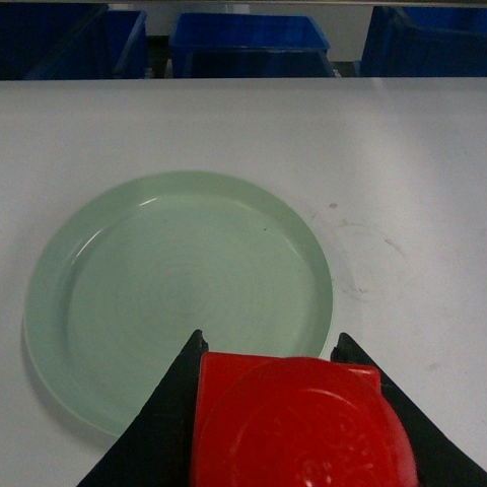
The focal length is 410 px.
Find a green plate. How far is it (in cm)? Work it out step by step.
Pixel: (175, 285)
Edge pixels: (27, 348), (312, 233)
Span in pixels = sqrt((312 - 27)^2 + (348 - 233)^2) = 307 px
True span ≈ 18.4 cm
Depth = focal length * true span / span in pixels = 410 * 18.4 / 307 = 24.6 cm
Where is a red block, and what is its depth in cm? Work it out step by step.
Pixel: (296, 426)
Edge pixels: (204, 422), (400, 422)
Span in pixels = 400 - 204 = 196 px
True span ≈ 3.0 cm
Depth = focal length * true span / span in pixels = 410 * 3.0 / 196 = 6.3 cm
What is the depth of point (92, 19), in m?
0.722
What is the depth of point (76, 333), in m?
0.241
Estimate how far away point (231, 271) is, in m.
0.271
